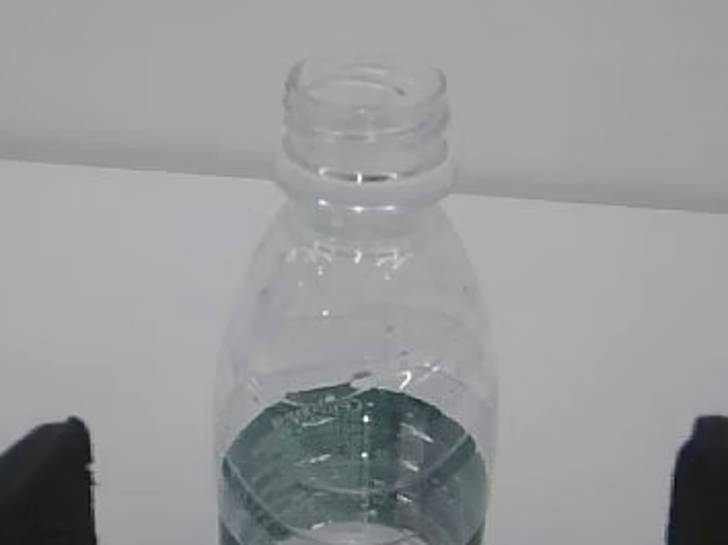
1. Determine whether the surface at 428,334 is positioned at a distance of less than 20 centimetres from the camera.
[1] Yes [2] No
[2]
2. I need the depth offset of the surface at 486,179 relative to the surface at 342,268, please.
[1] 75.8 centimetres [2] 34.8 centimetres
[2]
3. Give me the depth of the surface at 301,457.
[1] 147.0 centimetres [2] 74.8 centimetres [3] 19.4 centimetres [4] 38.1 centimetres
[3]
